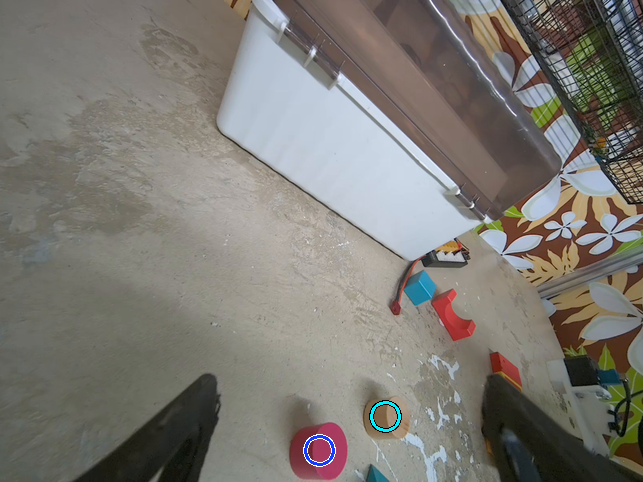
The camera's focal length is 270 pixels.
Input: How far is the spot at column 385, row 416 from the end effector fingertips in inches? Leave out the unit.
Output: 6.5
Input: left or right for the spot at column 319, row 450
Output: left
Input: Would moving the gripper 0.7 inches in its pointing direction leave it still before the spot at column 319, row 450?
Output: Yes
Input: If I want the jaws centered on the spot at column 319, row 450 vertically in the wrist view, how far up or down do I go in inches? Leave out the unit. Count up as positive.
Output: -4.4
